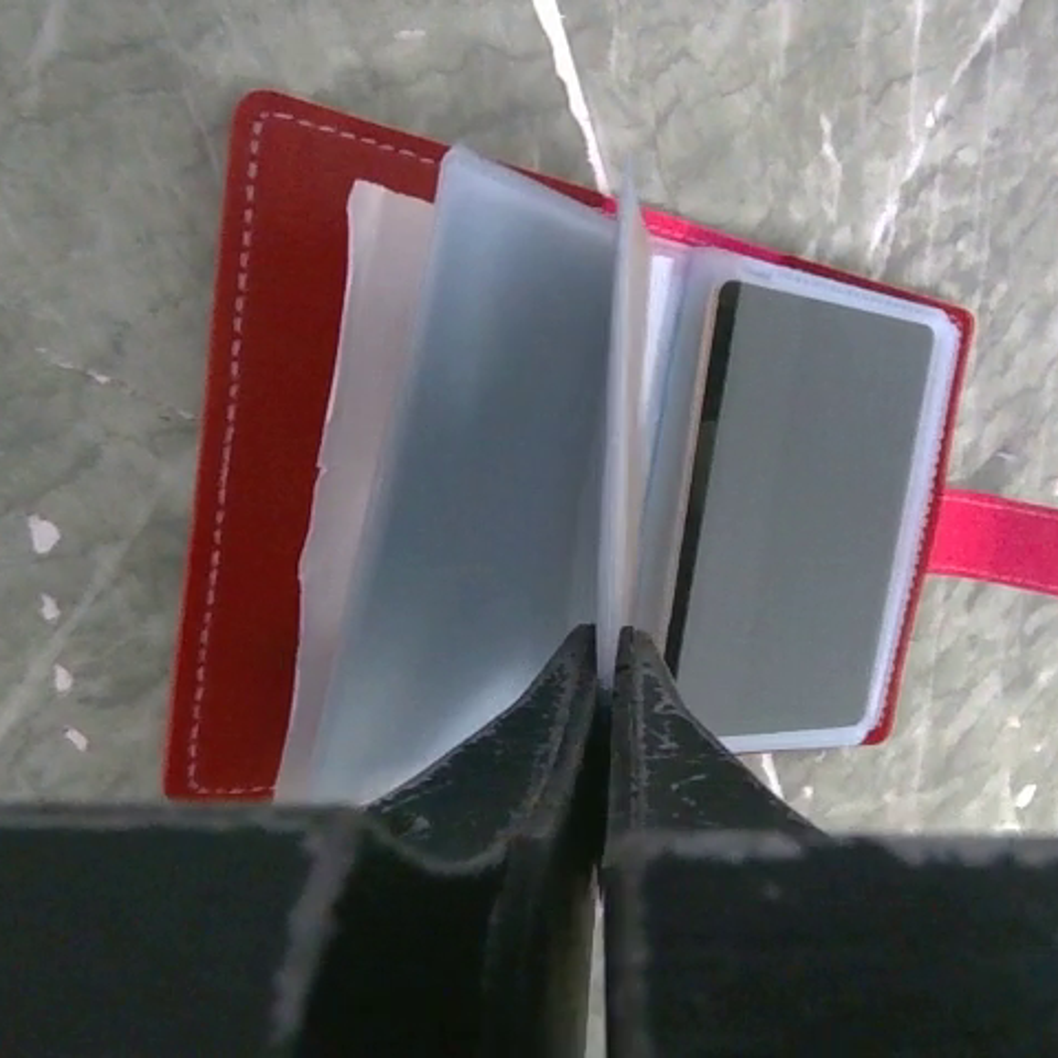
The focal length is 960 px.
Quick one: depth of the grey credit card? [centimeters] 18.6
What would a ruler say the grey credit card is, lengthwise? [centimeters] 8.5
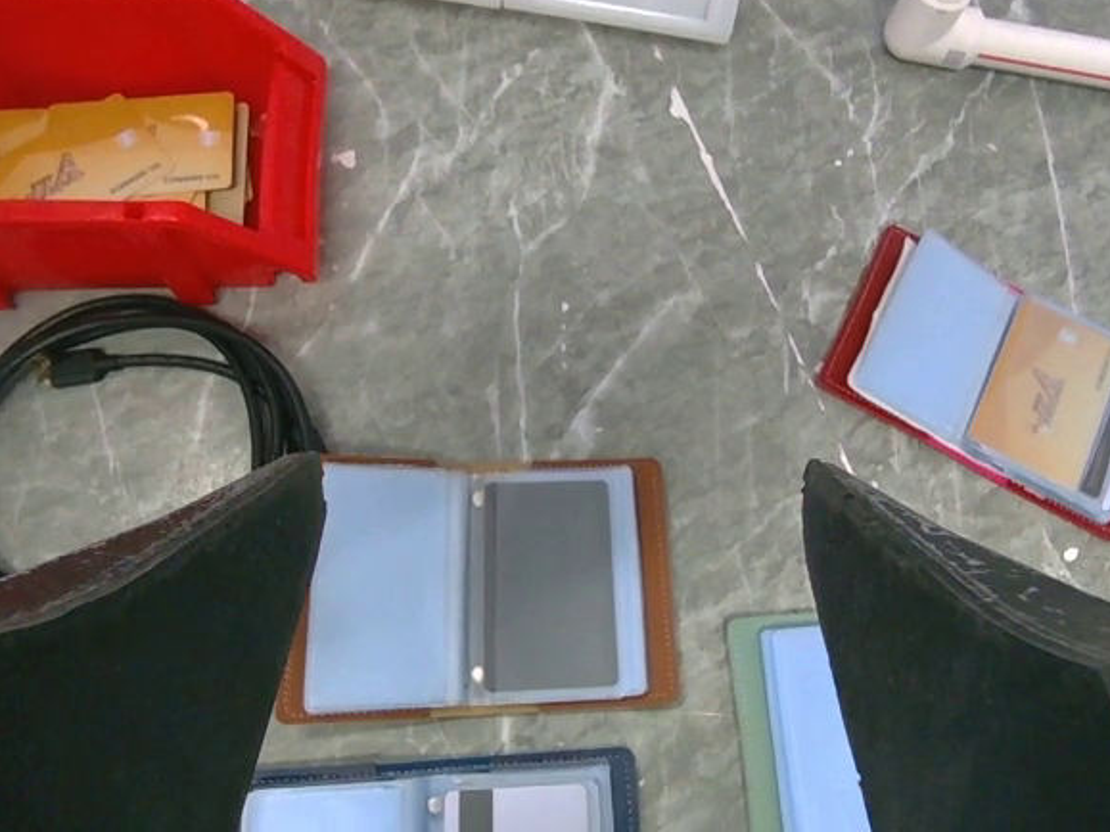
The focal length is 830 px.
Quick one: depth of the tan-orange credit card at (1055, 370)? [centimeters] 39.9
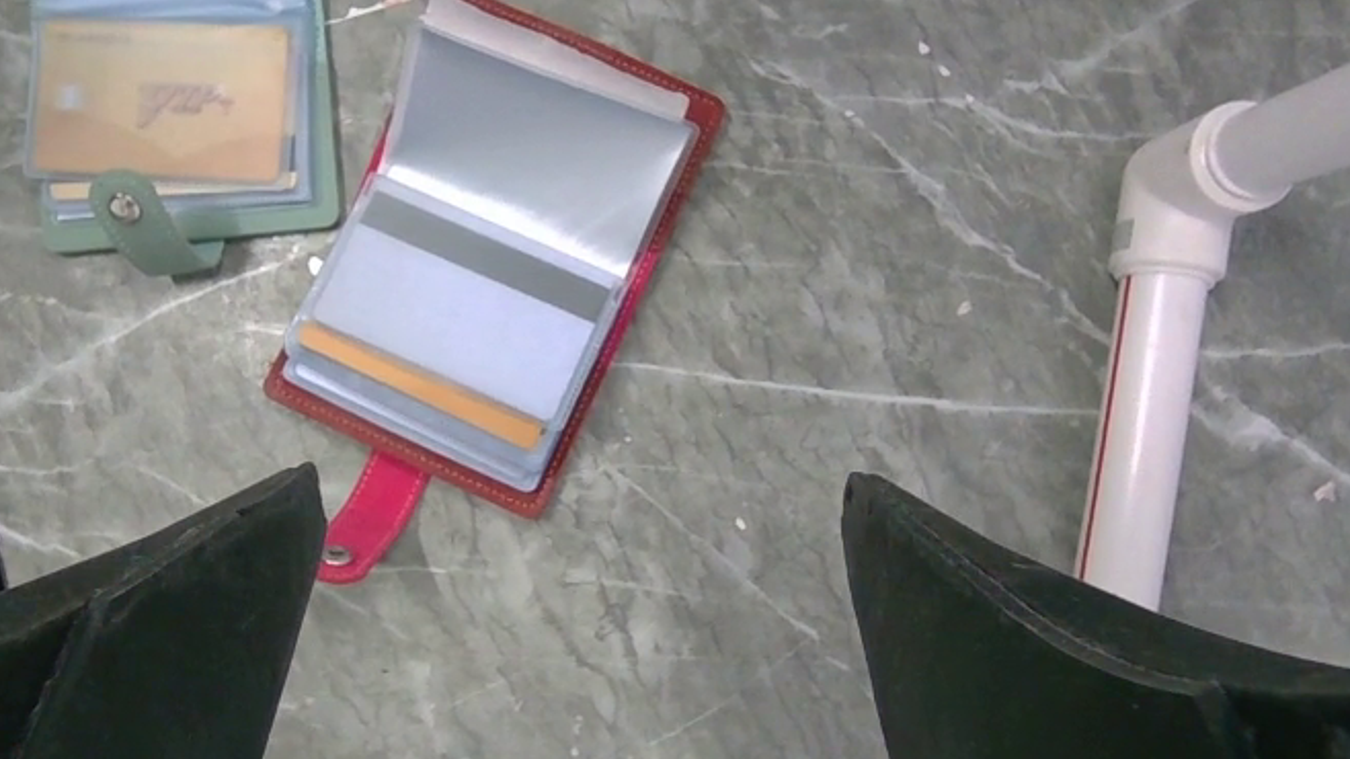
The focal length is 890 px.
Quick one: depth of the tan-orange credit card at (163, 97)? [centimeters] 30.5
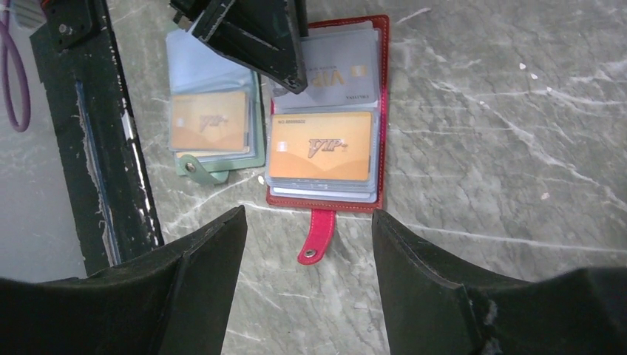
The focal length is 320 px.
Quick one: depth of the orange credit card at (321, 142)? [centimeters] 26.1
